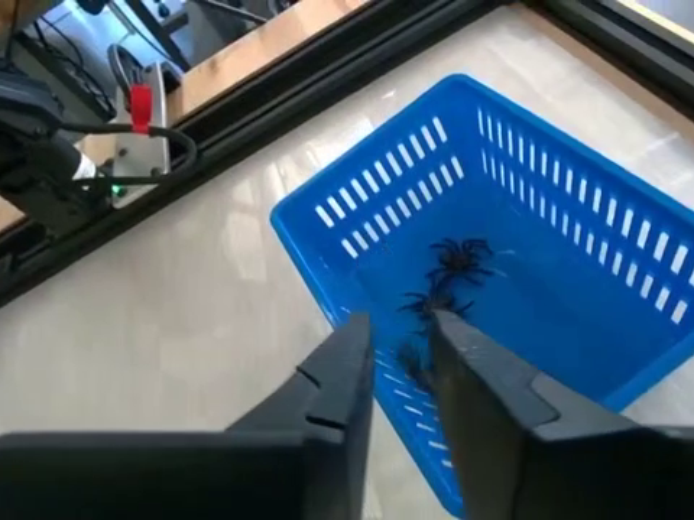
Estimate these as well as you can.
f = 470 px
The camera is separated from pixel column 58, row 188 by 34.1 cm.
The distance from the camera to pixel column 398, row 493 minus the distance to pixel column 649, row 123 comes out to -4.1 cm.
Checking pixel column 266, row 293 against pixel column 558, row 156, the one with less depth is pixel column 558, row 156.
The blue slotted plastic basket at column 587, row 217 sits 18.4 cm from the camera.
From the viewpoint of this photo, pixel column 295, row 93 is 36.4 cm away.
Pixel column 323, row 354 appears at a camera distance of 8.2 cm.
